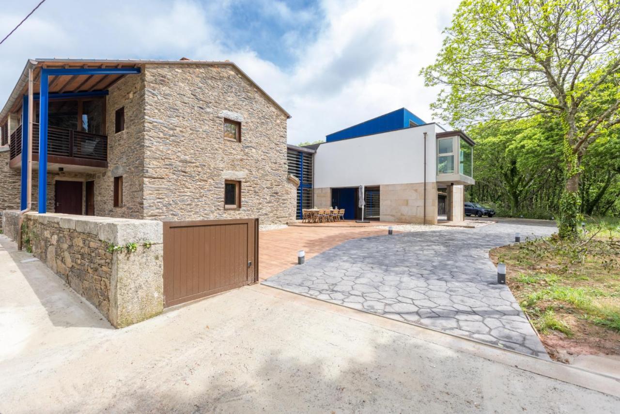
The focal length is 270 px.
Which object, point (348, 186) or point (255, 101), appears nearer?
point (255, 101)

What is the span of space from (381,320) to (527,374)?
141 centimetres

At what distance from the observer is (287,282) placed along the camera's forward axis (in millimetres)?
4773

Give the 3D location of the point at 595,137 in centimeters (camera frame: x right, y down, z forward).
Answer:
(763, -185, 712)

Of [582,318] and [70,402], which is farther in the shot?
[582,318]

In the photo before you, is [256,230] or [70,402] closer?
[70,402]

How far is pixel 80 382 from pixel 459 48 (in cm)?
1089

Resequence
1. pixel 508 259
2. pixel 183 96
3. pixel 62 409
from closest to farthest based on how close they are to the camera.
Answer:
1. pixel 62 409
2. pixel 508 259
3. pixel 183 96

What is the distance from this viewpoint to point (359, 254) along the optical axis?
685 cm

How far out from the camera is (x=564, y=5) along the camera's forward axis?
6426mm

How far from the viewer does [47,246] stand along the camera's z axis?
596 centimetres

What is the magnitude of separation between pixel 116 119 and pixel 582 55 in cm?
1538

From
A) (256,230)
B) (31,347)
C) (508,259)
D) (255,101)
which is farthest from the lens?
(255,101)

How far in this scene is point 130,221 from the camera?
3.46 m

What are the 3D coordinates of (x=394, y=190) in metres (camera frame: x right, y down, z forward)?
(5.20, -1.00, 16.47)

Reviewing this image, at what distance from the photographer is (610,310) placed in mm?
3283

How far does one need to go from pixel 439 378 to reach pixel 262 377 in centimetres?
151

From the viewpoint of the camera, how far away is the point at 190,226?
12.6ft

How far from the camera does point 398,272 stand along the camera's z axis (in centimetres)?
527

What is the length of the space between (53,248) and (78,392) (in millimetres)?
4782

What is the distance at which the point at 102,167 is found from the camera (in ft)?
35.6

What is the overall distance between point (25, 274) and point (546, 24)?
13359mm

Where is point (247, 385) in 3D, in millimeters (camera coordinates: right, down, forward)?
(-527, 1499, 2234)
